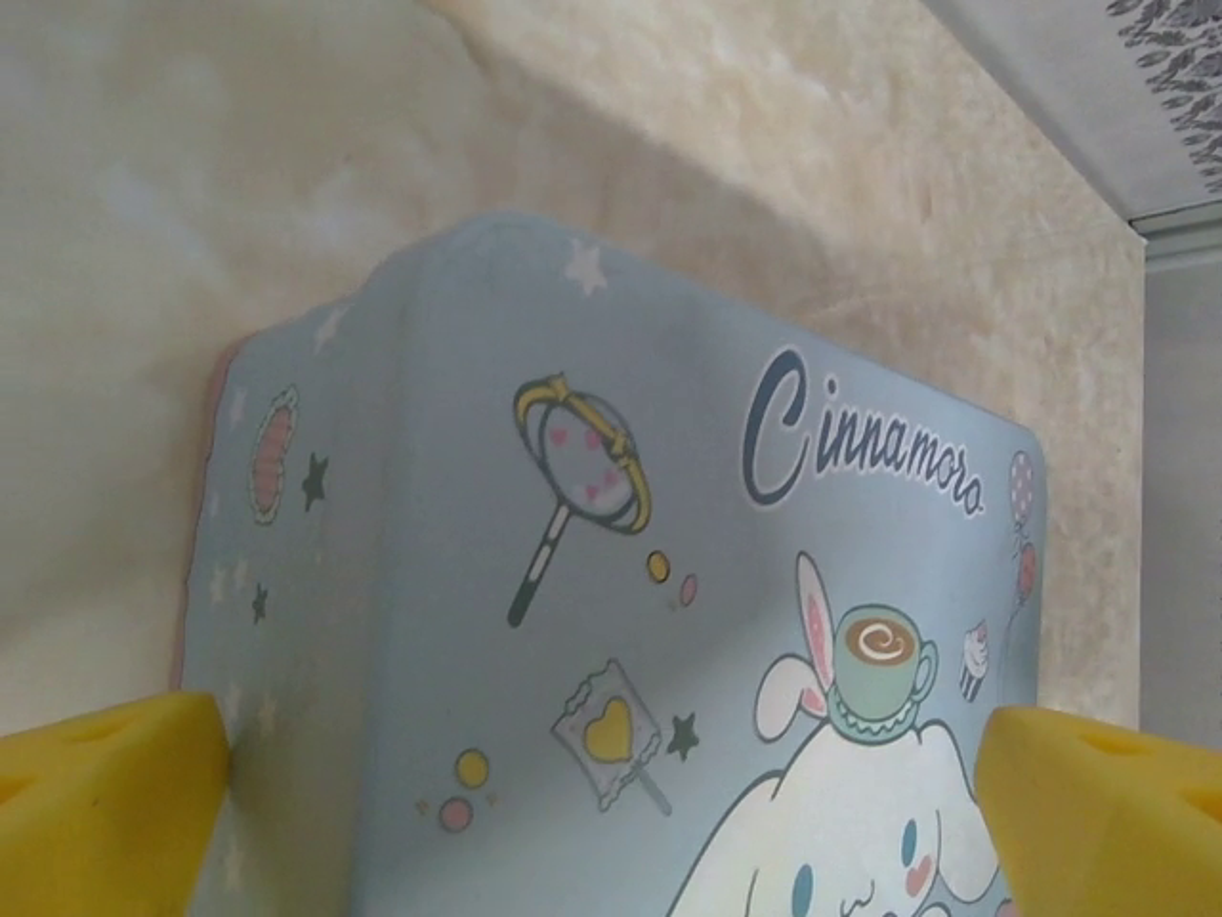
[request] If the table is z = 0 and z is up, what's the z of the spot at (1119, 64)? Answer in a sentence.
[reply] Its height is 2.7 cm.
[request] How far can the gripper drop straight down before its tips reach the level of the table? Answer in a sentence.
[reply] I'd estimate 6.9 cm.
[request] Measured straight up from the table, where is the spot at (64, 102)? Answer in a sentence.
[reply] Its height is 0.0 cm.
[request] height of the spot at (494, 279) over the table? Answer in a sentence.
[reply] Its height is 7.5 cm.
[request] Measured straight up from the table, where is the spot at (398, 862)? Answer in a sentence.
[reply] It's 7.6 cm up.
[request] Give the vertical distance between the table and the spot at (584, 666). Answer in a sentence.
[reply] Its height is 7.6 cm.
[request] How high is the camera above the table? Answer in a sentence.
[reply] It's 13.8 cm up.
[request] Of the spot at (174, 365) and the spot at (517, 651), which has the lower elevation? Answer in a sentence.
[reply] It's the spot at (174, 365).
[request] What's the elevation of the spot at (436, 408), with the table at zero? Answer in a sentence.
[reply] Its height is 7.5 cm.
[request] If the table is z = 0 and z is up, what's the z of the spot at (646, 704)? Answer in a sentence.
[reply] It's 7.7 cm up.
